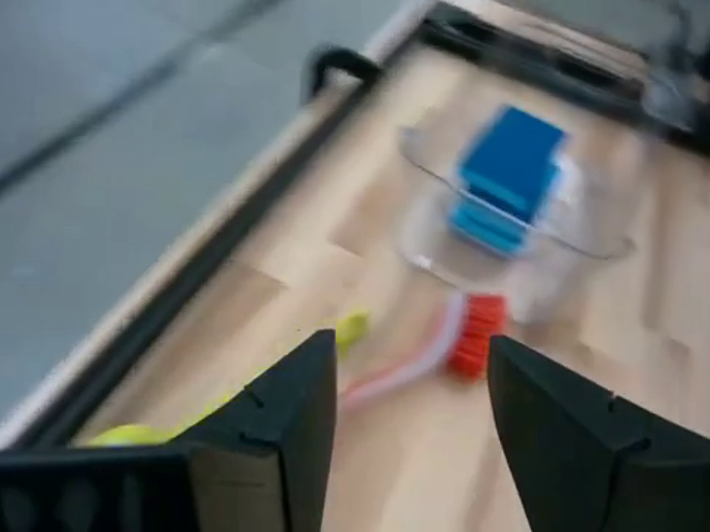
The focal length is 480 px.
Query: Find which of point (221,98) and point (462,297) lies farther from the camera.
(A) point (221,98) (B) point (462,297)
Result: A
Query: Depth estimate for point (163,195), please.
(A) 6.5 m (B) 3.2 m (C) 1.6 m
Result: C
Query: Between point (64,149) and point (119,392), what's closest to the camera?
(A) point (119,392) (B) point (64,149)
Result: A
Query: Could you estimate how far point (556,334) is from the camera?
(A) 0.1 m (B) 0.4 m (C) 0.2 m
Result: B
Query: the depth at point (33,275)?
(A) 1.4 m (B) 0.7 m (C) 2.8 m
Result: A
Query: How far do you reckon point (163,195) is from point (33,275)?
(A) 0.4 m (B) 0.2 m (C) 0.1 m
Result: A
